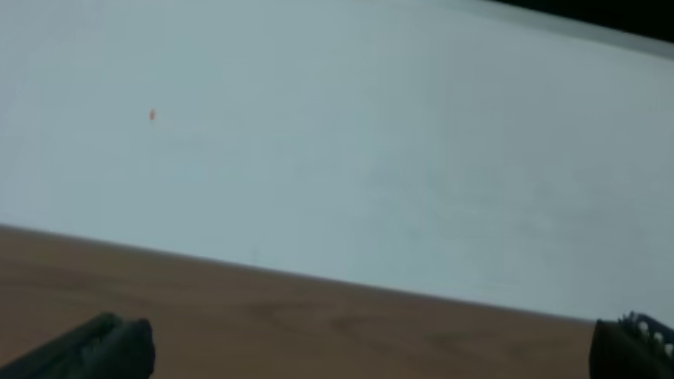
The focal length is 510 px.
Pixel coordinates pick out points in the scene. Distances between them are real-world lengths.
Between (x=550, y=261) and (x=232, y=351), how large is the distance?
41.5cm

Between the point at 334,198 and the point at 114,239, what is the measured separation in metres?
0.28

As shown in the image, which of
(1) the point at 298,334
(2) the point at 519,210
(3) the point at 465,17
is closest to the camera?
(1) the point at 298,334

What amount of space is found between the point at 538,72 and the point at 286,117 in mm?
306

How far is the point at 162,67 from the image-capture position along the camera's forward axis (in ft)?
1.93

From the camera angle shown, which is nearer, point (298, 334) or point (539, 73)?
point (298, 334)

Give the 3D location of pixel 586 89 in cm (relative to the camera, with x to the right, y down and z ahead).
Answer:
(30.5, -12.2, 58.8)

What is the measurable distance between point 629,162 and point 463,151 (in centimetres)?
21.7

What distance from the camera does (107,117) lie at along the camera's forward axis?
1.975ft

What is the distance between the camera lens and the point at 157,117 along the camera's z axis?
602 mm

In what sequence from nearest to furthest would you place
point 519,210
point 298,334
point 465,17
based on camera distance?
point 298,334, point 465,17, point 519,210

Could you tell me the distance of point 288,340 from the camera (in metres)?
0.51

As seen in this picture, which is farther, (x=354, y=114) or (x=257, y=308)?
(x=354, y=114)

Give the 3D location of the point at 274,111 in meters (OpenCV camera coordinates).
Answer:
(-0.073, -0.093, 0.599)

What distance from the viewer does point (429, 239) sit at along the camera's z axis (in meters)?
0.64

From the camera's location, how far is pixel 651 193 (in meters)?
0.62

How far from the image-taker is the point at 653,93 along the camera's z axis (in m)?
0.59

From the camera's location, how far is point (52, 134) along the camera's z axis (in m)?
0.61

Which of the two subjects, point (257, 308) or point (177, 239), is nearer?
point (257, 308)

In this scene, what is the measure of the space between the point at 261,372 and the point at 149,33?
386 millimetres

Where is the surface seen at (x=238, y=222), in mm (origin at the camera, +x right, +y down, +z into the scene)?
(-120, 40, 636)

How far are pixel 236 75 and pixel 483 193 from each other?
0.33 metres

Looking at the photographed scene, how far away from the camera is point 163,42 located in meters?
0.58
